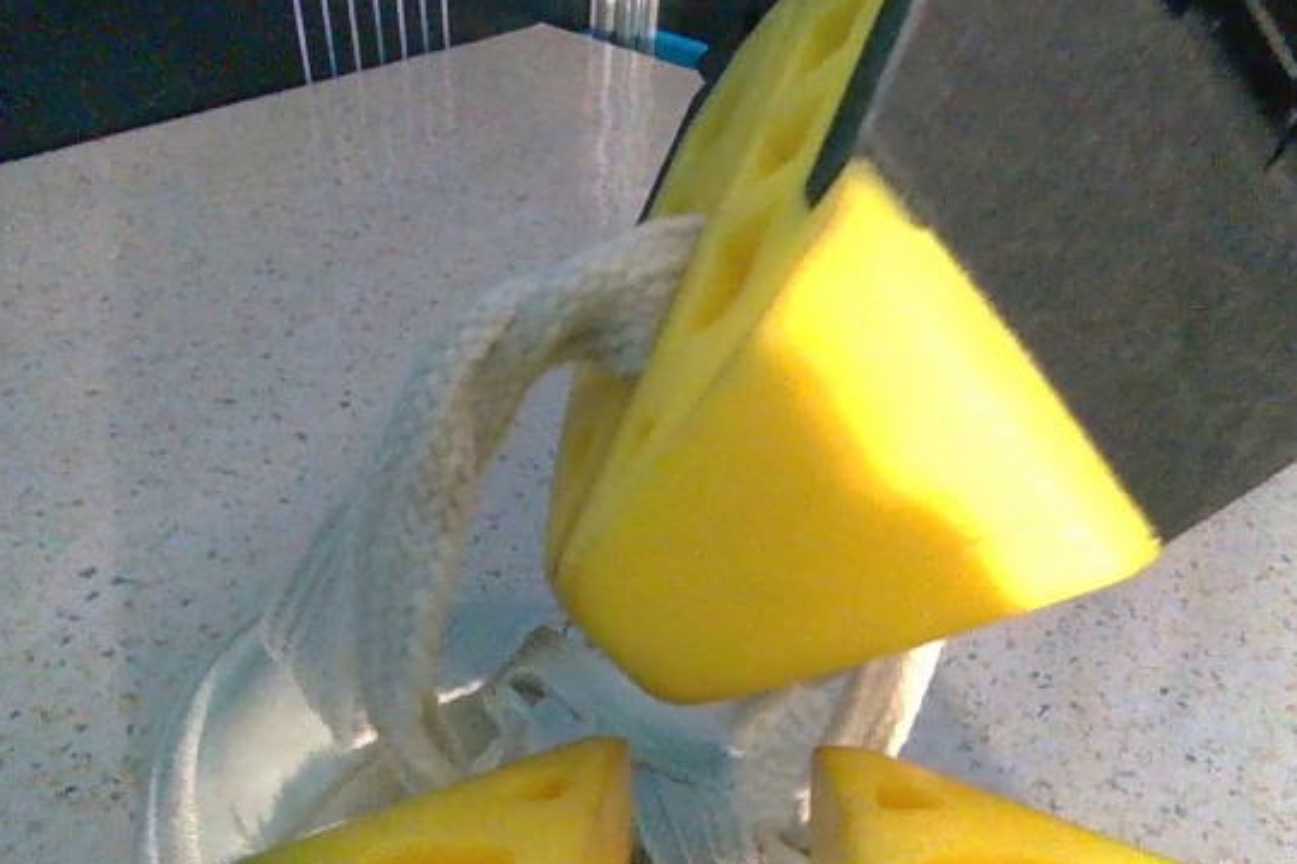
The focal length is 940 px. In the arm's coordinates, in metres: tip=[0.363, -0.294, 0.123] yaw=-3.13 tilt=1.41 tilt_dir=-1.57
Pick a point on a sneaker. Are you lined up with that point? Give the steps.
Sneaker: at (299, 744)
Where the gripper would land, going straight down: (719, 797)
Offset right in the picture ~ -0.066 m
Offset up in the picture ~ 0.042 m
Picture right, in the arm's axes = (cos(yaw), sin(yaw)) = (cos(-3.13), sin(-3.13)) = (-1.000, -0.012)
Picture up, in the arm's axes = (-sin(yaw), cos(yaw)) = (0.012, -1.000)
Move = offset right * picture right + offset up * picture up = -0.066 * (-1.000, -0.012) + 0.042 * (0.012, -1.000) = (0.067, -0.041) m
Target = tip + move = (0.363, -0.294) + (0.067, -0.041) = (0.430, -0.335) m
Distance to move = sqrt(0.067**2 + (-0.041)**2) = 0.079 m
Lined up (within 0.02 m)? 0.079 >= 0.02, so no
